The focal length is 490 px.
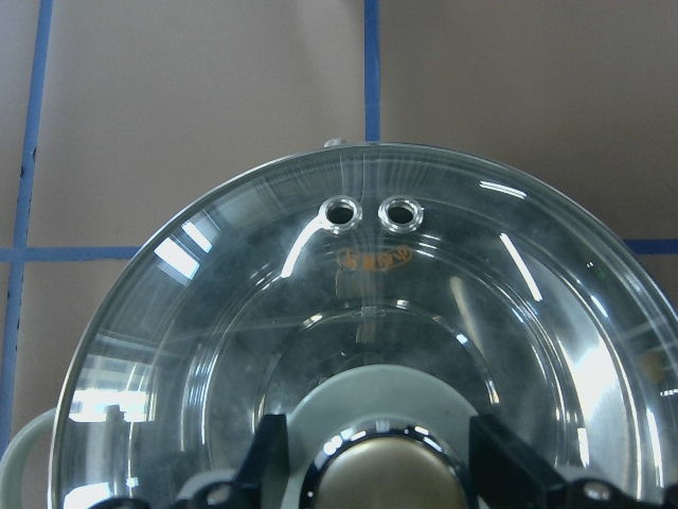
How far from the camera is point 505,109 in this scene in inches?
13.13

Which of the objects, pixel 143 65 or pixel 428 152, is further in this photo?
pixel 143 65

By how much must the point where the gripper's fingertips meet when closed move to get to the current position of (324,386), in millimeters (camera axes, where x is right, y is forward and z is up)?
(-18, 1, 16)

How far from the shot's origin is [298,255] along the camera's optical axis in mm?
211

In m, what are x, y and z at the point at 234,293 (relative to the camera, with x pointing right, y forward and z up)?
(-0.047, 0.210, -0.018)

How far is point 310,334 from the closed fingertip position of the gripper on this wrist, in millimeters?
65

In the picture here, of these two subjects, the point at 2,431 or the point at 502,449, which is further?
the point at 2,431

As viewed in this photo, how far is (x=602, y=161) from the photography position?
1.066ft

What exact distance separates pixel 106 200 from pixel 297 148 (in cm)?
13.6

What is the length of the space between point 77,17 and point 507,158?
1.076 ft

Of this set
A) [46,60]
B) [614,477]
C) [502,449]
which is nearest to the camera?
[502,449]

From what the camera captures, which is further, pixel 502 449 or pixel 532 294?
pixel 532 294

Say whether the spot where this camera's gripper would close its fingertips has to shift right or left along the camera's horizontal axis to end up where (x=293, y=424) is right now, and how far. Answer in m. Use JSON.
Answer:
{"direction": "left", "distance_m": 0.027}

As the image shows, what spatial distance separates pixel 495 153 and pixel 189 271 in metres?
0.220

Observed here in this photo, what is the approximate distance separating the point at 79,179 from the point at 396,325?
25.6 centimetres

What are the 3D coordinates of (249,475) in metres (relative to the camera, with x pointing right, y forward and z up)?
(-0.023, 0.117, -0.054)

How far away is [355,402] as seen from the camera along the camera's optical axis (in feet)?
0.521

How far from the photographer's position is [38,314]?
1.071ft

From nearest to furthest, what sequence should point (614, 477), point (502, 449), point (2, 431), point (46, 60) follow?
point (502, 449) < point (614, 477) < point (2, 431) < point (46, 60)

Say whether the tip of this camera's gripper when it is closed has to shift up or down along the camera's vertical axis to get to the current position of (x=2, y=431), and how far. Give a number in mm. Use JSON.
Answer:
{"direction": "down", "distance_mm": 57}

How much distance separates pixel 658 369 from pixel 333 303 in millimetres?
126

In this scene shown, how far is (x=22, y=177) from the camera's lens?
342mm

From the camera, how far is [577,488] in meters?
0.108

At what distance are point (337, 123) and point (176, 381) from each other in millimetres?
206

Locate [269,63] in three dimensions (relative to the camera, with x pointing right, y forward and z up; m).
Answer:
(-0.054, 0.347, 0.133)

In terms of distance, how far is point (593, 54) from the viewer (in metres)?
0.337

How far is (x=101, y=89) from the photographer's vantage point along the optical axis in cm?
35.0
